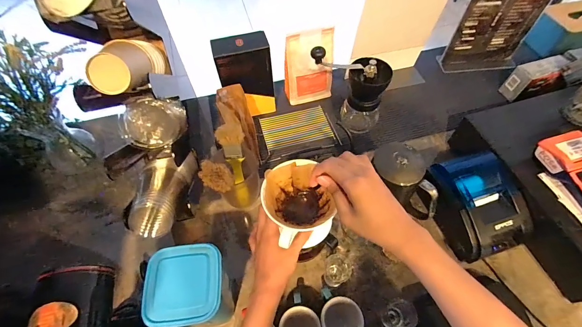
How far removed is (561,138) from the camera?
1.599ft

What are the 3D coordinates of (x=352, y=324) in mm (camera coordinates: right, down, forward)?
(92, 243, 431)

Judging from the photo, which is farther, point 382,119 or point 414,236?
point 382,119

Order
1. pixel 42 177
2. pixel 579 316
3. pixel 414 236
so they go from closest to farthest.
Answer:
pixel 414 236
pixel 579 316
pixel 42 177

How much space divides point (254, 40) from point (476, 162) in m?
0.490

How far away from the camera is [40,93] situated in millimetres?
519

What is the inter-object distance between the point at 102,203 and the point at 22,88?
11.09 inches

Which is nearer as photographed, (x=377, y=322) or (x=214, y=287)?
(x=214, y=287)

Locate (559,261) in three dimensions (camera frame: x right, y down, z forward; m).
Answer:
(0.451, 0.166, 0.481)

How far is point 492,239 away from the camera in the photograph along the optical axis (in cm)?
47.6

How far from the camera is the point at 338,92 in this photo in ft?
2.589

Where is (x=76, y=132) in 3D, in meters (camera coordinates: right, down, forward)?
(-0.445, -0.064, 0.593)

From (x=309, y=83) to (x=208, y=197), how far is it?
364 millimetres

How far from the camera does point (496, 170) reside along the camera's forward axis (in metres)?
0.511

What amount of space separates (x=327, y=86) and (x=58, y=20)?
1.746ft

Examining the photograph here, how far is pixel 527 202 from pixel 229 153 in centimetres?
53.4

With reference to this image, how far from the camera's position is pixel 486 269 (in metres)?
0.512

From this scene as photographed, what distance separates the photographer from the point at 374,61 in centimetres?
56.4

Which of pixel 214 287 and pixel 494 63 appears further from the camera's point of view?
pixel 494 63

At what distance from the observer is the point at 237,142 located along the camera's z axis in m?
0.510

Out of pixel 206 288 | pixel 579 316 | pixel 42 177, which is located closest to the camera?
pixel 206 288

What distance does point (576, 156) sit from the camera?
0.468m

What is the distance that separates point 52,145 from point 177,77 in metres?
0.298
